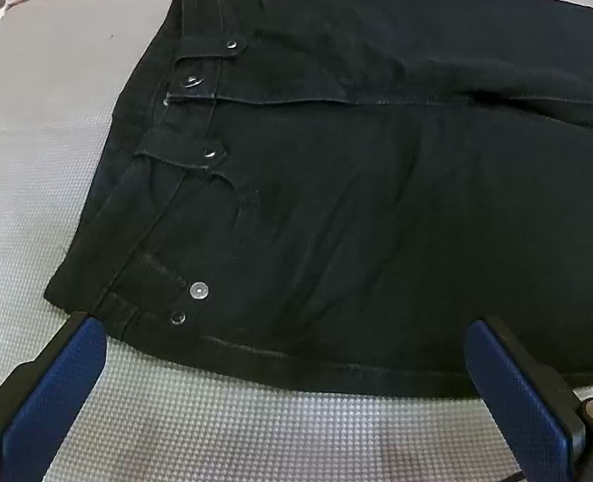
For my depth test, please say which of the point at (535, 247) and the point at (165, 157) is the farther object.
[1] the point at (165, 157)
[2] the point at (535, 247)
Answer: [1]
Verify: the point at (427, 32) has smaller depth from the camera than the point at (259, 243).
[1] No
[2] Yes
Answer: [1]
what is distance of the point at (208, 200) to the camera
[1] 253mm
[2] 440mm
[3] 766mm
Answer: [1]
